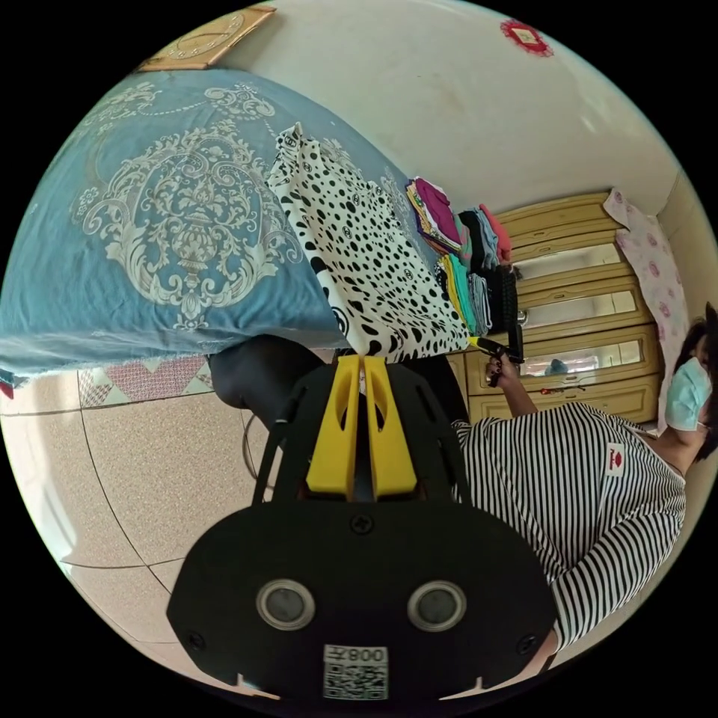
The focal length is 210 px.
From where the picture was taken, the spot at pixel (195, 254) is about 33.9 cm away.
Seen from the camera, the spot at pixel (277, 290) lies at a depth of 48.8 cm.
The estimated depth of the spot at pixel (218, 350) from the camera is 57.2 cm.
